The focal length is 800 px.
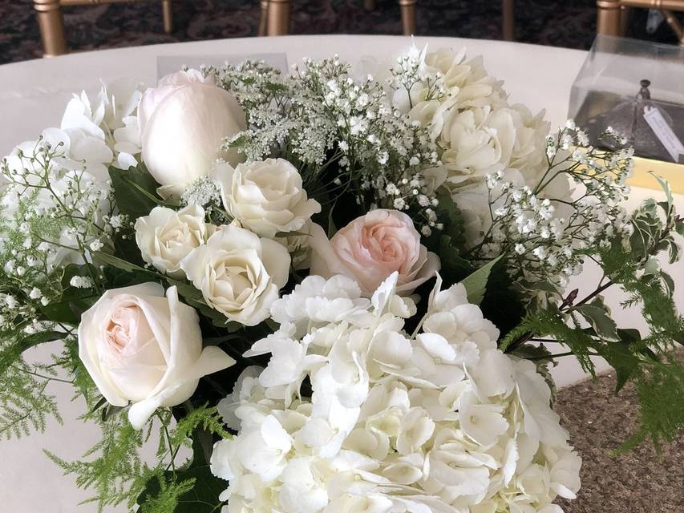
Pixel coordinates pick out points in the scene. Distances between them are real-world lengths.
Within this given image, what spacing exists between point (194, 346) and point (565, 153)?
40cm

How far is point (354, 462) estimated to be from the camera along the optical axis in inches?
18.2

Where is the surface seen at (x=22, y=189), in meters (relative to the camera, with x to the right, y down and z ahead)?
(-0.26, -0.05, 0.64)

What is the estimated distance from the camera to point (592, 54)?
1.32m

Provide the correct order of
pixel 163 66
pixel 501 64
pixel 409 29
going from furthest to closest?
1. pixel 409 29
2. pixel 501 64
3. pixel 163 66

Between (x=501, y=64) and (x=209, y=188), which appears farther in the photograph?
(x=501, y=64)

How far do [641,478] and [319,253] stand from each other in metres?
0.50

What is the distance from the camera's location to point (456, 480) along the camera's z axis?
47 cm

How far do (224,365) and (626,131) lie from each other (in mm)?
877

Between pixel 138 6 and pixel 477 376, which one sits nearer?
pixel 477 376

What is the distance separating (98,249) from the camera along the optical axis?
566mm

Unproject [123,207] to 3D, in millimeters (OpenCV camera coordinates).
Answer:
(-172, -39, 623)

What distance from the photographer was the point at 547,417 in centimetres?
51

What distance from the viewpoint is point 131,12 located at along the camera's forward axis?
11.2ft

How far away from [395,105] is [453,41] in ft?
2.50

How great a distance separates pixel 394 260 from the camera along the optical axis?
566 mm

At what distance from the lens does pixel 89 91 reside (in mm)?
1266

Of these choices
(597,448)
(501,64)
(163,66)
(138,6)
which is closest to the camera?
(597,448)

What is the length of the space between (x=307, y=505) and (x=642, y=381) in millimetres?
249

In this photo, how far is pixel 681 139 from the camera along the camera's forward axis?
1160mm

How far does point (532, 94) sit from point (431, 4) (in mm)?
2445

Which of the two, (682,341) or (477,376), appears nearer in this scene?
(477,376)

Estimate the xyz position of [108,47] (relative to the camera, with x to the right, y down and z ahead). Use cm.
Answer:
(-94, -84, 319)
